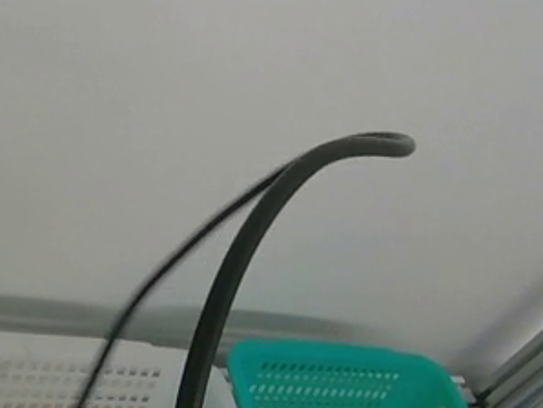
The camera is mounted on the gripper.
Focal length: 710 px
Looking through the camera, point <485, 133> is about 674 millimetres away.
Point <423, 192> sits 706 millimetres from the camera.
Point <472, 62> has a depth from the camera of 608 millimetres.
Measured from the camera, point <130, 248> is 636 millimetres away.
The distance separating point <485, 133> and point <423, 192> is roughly 77 millimetres.
